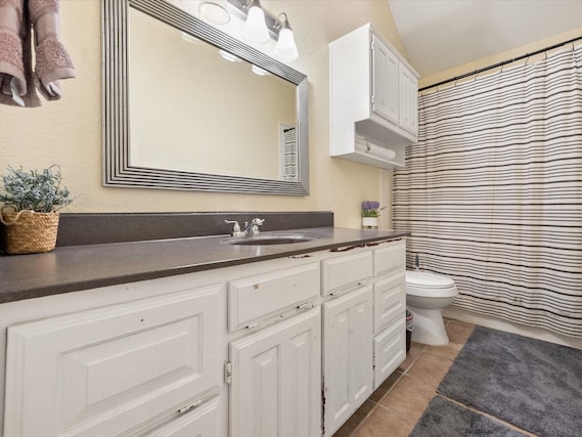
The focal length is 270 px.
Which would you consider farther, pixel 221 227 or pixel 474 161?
pixel 474 161

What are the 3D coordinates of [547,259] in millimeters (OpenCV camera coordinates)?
(1837, 292, 1891)

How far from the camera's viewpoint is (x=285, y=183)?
5.39ft

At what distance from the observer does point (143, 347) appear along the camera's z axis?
0.59 metres

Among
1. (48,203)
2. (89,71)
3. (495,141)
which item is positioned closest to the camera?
(48,203)

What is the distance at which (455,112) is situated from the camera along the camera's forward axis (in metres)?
2.35

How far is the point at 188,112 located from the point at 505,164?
2.30 metres

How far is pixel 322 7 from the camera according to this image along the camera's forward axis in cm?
189

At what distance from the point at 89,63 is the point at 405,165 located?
243 centimetres

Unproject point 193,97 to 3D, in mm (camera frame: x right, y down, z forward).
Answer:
(-443, -554, 1280)

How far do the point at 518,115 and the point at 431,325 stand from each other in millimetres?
1737

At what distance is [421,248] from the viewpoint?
253 centimetres

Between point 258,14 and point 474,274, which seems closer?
point 258,14

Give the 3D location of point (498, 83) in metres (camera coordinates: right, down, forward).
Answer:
(1.66, -1.08, 2.13)

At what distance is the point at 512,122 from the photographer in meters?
2.06

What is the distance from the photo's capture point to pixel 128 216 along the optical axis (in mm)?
1051

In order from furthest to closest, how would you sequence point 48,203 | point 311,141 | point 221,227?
1. point 311,141
2. point 221,227
3. point 48,203

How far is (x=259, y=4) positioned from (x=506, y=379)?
95.4 inches

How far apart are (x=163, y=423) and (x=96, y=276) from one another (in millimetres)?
368

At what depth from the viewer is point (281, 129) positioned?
165cm

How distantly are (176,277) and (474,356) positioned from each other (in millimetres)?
2028

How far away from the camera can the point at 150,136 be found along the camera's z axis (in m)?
1.14

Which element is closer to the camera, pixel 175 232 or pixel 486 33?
pixel 175 232
